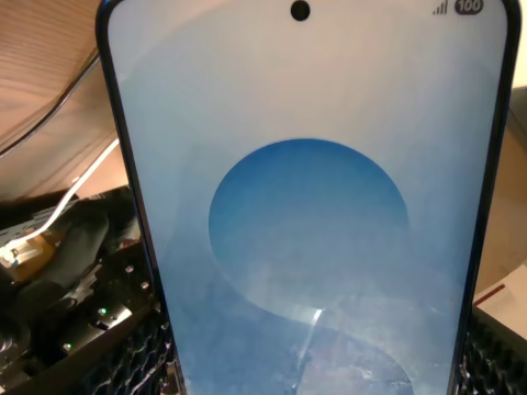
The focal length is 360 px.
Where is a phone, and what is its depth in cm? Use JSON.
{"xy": [309, 110], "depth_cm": 7.1}
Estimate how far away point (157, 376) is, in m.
0.086
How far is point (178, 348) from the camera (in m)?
0.092
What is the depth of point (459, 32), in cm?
6.5
